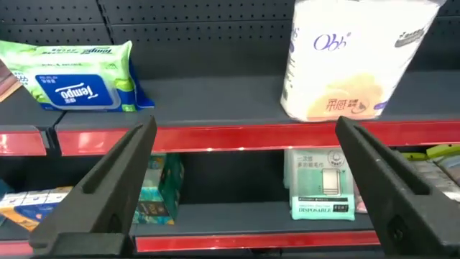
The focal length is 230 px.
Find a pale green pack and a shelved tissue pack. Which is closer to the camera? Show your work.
Pale green pack: pixel (321, 177), depth ≈ 64.5 cm
Shelved tissue pack: pixel (77, 78), depth ≈ 32.5 cm
Compare the depths: 32.5 < 64.5
Closer: shelved tissue pack
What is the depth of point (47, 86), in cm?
33.5
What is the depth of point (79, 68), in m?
0.317
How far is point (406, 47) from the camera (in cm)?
27.8
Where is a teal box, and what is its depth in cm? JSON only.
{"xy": [160, 194], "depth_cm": 52.3}
